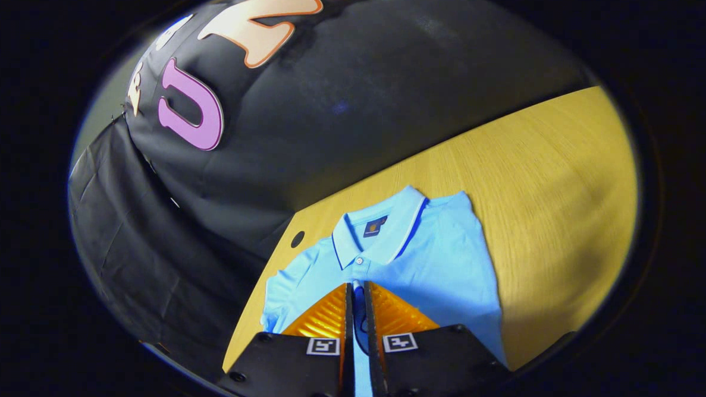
1. For this photo, is the spot at pixel (476,297) or the spot at pixel (338,327) closer to the camera?
A) the spot at pixel (476,297)
B) the spot at pixel (338,327)
B) the spot at pixel (338,327)
2. Which is the more distant of the spot at pixel (268,314) and the spot at pixel (482,265)?
A) the spot at pixel (482,265)
B) the spot at pixel (268,314)
B) the spot at pixel (268,314)
3. Which lies at the greater depth: the spot at pixel (419,235) or the spot at pixel (513,235)?
A) the spot at pixel (419,235)
B) the spot at pixel (513,235)
A) the spot at pixel (419,235)
4. Along the viewing direction, how far away is the spot at pixel (328,265)?
A) 278mm
B) 422mm
A) 278mm
